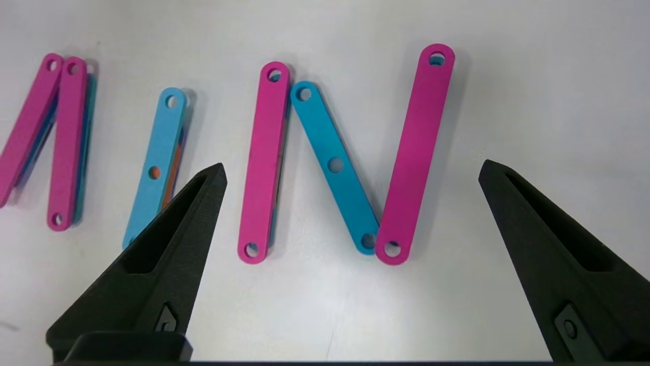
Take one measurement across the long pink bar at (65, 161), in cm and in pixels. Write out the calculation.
Actual size ≈ 12.8 cm
Opposite edges: (60, 230), (75, 57)
Size in pixels = √((75 - 60)² + (230 - 57)²) = 174 px
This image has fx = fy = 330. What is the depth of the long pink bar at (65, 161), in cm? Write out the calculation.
Depth = focal length · actual size / size in pixels = 330 · 12.8 / 174 = 24.3 cm
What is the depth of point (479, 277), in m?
0.187
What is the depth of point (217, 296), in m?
0.221
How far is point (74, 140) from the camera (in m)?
0.239
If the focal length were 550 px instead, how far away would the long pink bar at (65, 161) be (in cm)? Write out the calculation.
Depth = focal length · actual size / size in pixels = 550 · 12.8 / 174 = 40.5 cm
